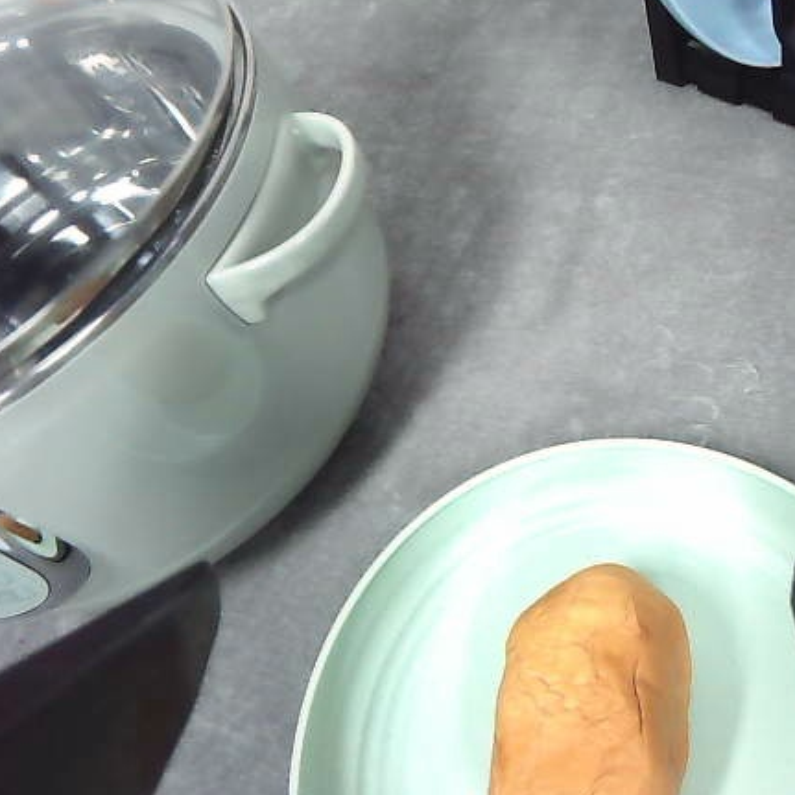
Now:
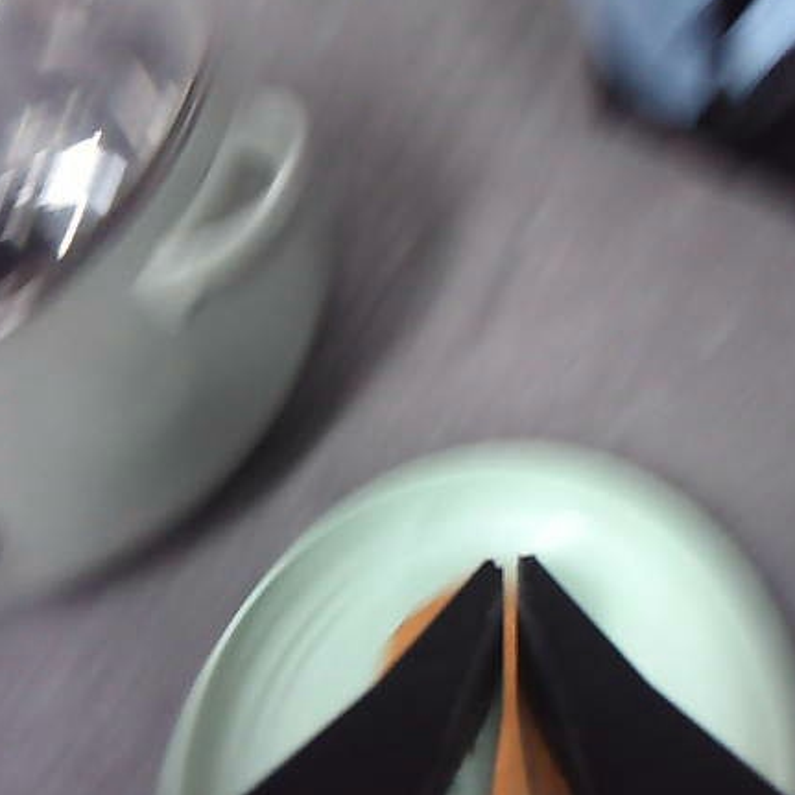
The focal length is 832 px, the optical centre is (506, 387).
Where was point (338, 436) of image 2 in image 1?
[417, 430]
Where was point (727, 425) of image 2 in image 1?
out of view
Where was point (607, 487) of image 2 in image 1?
[714, 468]
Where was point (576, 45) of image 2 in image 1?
[631, 2]
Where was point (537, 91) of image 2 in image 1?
[594, 54]
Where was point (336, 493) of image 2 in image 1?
[420, 489]
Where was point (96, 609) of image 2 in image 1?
hidden
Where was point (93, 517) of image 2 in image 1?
[179, 529]
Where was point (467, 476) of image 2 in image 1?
[560, 465]
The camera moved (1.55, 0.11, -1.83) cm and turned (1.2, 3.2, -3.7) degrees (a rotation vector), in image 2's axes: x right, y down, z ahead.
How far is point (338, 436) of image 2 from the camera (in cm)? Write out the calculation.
In image 1: (417, 430)
Lens distortion: small
Corrected for the turn = (417, 430) rotated by (-1.2, -3.2, 3.7) degrees = (366, 440)
Shift in x = 366 - 338 = 28 px
Pixels from centre = 366 - 506 = -140 px
Depth = (focal length × move right - pixels from centre × move ahead) / shift = (832 × 1.55 - (-140) × (-1.83)) / 28 = (1289.6 - 256.2) / 28 = 1033.4 / 28 = 36.9 cm
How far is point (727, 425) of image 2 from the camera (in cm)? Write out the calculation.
In image 1: out of view, so can't triangulate
Estimated depth ≈ 33.9 cm
